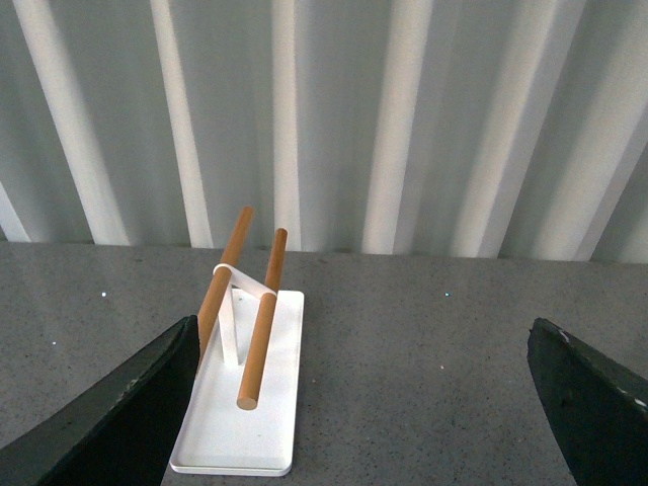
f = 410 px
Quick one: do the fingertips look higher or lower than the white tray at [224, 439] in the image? In the image, the fingertips appear higher than the white tray at [224, 439].
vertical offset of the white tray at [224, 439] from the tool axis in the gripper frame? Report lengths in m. The gripper's vertical error to the white tray at [224, 439], expressed in its own frame, is 0.274 m down.
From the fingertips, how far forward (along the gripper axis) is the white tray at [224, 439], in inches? Moving straight along its axis, the tool tip reaches the level of the white tray at [224, 439] after 6.3 in.
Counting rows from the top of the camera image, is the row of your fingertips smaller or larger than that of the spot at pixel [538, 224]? The row number is larger for the fingertips.
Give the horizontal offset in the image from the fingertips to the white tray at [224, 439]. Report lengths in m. With respect to the gripper tips, the lateral displacement of the white tray at [224, 439] is 0.102 m to the left.
